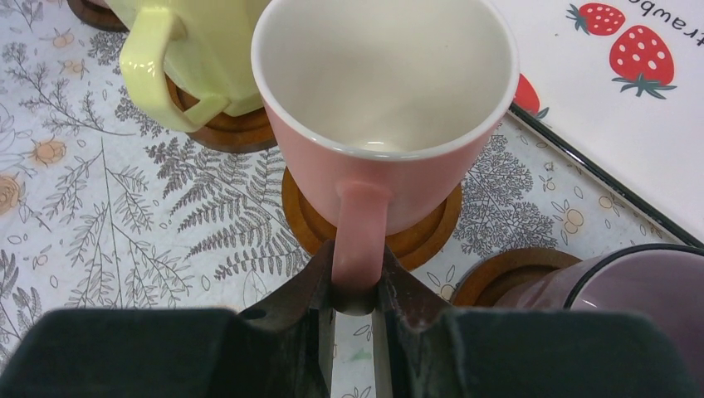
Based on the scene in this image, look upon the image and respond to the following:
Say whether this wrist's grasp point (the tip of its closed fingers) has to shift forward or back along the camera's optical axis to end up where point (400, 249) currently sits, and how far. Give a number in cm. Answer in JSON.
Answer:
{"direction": "forward", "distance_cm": 5.8}

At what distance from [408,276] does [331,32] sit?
0.315ft

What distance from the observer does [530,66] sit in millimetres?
259

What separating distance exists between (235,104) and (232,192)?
55mm

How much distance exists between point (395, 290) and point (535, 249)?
0.506 ft

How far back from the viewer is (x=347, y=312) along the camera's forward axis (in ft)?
0.356

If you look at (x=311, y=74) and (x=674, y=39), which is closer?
(x=311, y=74)

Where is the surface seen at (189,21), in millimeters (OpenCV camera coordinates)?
(-68, -74, 146)

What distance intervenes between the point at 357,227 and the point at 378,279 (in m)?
0.016

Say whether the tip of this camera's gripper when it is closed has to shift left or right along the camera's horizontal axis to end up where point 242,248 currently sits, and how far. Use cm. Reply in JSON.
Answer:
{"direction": "left", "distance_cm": 6.8}

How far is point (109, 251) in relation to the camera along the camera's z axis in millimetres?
216

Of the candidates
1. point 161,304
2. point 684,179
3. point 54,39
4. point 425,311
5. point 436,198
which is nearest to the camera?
point 425,311

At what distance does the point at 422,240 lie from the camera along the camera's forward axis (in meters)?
0.209

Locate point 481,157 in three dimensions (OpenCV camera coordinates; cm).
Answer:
(8.4, -3.0, 23.8)

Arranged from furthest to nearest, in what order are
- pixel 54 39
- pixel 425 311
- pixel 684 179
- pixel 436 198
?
1. pixel 54 39
2. pixel 684 179
3. pixel 436 198
4. pixel 425 311

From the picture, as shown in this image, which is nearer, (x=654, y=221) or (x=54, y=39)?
(x=654, y=221)

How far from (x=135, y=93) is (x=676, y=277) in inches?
8.36

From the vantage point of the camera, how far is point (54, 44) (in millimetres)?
265

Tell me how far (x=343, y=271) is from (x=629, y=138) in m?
0.242

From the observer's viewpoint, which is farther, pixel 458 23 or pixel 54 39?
pixel 54 39

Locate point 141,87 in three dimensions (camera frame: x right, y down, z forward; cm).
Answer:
(-8.0, -4.3, 13.3)

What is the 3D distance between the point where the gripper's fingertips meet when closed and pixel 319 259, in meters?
0.035

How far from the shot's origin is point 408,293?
0.088m

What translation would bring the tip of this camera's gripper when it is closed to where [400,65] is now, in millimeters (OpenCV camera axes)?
(20, -76, 1)

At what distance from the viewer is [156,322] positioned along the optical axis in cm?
3.3

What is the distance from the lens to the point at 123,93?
252 millimetres

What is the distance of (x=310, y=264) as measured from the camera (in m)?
0.113
